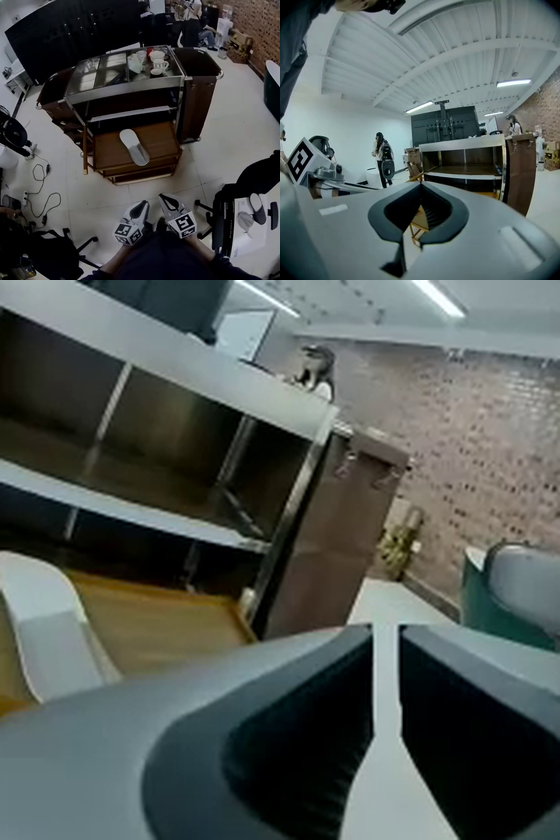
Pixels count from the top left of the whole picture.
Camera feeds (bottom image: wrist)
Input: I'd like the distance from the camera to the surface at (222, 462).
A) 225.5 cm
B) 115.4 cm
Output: B)
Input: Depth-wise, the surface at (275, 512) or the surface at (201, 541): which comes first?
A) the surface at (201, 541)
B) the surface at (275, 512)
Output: B)
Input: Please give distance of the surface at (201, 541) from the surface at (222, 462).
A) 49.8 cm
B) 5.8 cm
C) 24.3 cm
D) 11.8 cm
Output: C)
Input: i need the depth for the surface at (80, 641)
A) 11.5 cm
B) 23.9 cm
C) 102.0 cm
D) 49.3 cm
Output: D)
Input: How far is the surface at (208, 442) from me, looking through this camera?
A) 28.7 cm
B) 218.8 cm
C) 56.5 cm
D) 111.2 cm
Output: D)
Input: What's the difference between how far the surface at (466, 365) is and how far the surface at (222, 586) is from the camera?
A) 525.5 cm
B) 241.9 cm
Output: B)
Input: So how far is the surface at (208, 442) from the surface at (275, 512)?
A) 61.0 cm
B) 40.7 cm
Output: B)
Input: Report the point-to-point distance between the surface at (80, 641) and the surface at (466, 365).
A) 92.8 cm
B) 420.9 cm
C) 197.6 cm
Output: B)
